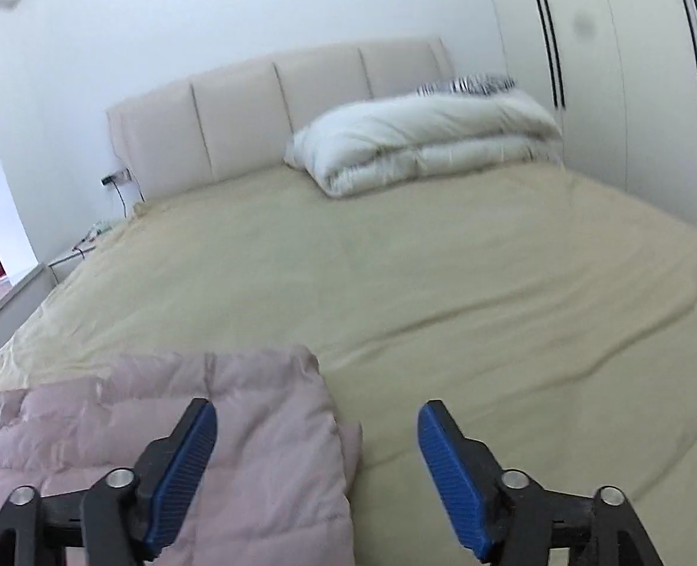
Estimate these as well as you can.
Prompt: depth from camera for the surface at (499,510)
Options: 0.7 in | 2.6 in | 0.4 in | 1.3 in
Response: 2.6 in

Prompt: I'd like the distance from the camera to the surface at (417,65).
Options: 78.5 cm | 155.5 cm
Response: 155.5 cm

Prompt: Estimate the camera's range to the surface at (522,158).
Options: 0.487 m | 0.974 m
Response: 0.974 m

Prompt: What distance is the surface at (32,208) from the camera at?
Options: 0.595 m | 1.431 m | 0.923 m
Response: 1.431 m

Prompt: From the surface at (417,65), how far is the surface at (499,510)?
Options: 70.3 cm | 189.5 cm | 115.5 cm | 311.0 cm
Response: 189.5 cm

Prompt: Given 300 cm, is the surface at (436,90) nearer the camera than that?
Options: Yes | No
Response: Yes

